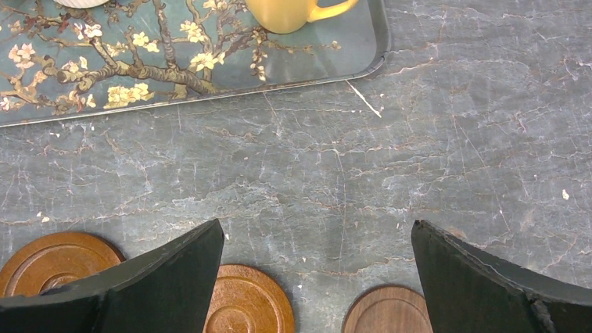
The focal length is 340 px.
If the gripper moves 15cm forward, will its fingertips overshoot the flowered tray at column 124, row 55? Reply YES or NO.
NO
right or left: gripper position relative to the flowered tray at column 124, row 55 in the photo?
right
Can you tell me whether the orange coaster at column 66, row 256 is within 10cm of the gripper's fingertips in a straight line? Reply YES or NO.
NO
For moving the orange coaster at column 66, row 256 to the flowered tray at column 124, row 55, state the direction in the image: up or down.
up
